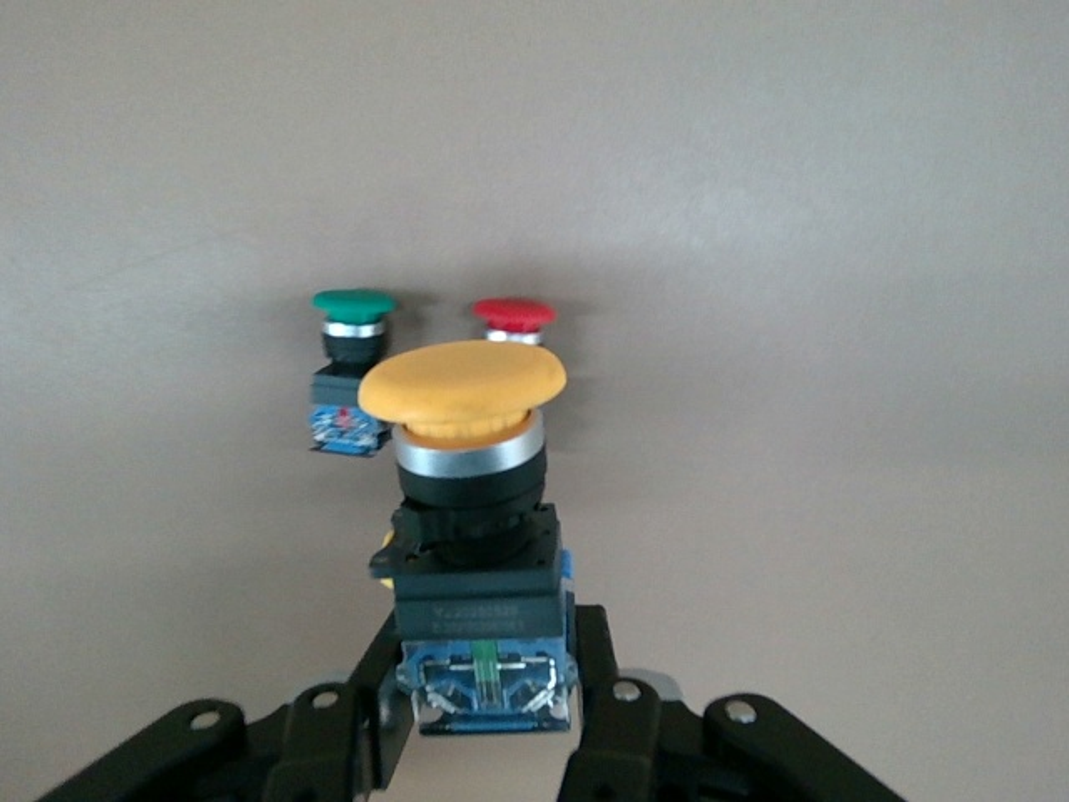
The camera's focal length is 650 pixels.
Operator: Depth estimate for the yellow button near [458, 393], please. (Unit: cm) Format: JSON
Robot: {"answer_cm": 12.1}
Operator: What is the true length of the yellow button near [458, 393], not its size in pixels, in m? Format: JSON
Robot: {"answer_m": 0.041}
